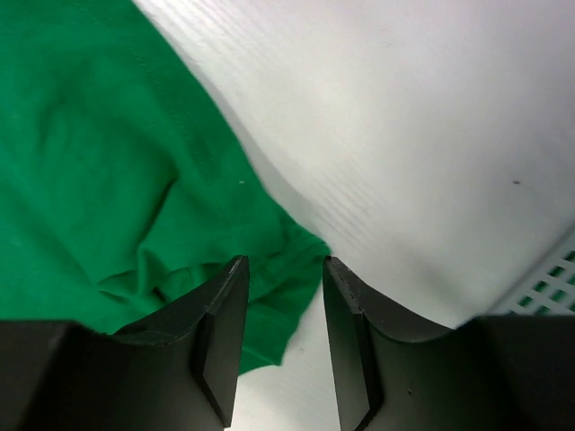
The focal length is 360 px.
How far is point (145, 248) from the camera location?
0.520ft

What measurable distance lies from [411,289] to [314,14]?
149 mm

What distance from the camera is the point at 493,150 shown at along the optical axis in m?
0.180

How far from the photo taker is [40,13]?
0.436 ft

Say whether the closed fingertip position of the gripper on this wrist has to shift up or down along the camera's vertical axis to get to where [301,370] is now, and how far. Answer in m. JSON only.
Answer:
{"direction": "down", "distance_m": 0.072}

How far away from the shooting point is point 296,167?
176mm

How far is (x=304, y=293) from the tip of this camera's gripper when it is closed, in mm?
44

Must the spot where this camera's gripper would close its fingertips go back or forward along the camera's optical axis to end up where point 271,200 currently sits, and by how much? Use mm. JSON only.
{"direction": "forward", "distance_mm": 23}

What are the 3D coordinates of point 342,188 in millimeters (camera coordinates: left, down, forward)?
(-30, -13, 180)

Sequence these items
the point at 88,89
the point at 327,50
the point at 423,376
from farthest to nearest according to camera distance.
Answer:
the point at 327,50 > the point at 88,89 > the point at 423,376

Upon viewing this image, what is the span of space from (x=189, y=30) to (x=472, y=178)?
0.156 m

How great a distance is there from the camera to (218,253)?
165mm

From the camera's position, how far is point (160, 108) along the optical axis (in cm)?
14.8

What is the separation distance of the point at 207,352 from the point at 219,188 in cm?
9.6

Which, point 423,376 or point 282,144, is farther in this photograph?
point 282,144

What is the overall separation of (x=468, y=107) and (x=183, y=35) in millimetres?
140

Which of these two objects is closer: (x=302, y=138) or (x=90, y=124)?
(x=90, y=124)

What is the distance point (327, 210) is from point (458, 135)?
7.6cm

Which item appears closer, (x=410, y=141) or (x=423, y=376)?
(x=423, y=376)

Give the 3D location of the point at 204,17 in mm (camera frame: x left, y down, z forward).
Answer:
(36, -87, 156)

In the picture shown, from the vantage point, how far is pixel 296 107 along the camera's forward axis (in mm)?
168

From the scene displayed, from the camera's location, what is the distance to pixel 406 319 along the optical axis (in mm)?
79

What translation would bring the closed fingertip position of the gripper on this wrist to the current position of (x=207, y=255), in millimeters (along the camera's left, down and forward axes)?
(36, -2, 15)

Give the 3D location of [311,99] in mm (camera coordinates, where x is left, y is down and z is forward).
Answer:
(-13, -55, 168)

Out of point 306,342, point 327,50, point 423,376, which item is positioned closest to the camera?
point 423,376

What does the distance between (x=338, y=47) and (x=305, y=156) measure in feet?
0.172

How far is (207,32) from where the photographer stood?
0.517 ft
